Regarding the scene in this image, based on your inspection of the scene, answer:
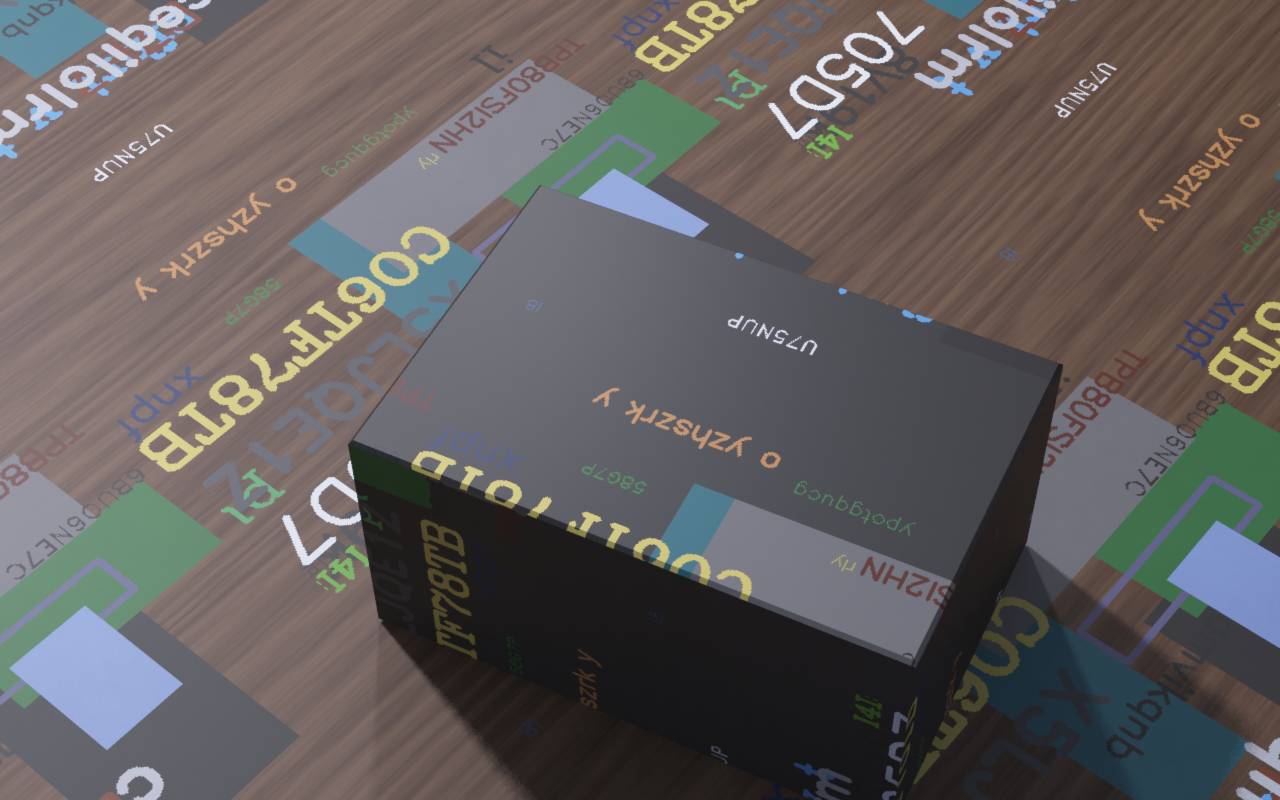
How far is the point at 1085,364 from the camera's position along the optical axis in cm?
51.0

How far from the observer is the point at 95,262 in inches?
21.05

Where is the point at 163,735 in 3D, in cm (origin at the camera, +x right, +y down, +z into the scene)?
(-9.7, 6.8, 44.9)

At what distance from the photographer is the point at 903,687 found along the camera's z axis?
394mm

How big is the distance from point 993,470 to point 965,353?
29mm

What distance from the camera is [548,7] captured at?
1.949 ft

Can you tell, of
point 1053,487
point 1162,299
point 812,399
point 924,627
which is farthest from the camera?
point 1162,299

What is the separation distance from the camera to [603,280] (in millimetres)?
447

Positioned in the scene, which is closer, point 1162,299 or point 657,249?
point 657,249

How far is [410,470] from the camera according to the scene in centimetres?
41.8

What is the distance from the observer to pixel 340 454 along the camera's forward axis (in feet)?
1.63

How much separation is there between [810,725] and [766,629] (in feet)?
0.09

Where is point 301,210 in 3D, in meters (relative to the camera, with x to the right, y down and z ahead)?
(-0.083, -0.047, 0.545)

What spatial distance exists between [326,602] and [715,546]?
105 mm

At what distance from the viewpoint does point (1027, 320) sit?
0.52m

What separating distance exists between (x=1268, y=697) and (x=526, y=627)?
0.499ft

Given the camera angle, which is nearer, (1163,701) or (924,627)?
(924,627)

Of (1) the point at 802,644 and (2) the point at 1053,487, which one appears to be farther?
(2) the point at 1053,487

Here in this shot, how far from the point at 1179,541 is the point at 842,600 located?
0.12 meters

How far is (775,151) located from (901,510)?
0.560 feet

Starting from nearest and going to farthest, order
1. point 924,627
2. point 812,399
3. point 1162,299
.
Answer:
point 924,627 → point 812,399 → point 1162,299

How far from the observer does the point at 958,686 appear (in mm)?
453

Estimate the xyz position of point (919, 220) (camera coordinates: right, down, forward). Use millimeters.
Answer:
(68, -44, 541)
